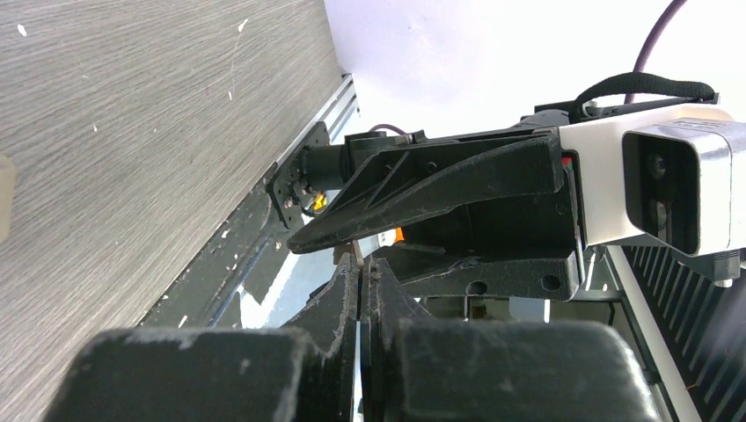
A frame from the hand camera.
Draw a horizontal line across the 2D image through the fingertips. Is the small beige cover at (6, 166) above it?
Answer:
Yes
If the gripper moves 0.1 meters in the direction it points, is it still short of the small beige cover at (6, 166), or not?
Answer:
No
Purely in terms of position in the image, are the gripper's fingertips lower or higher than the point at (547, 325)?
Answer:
Higher
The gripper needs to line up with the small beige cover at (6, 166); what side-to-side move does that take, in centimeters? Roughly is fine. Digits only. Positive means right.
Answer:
-18
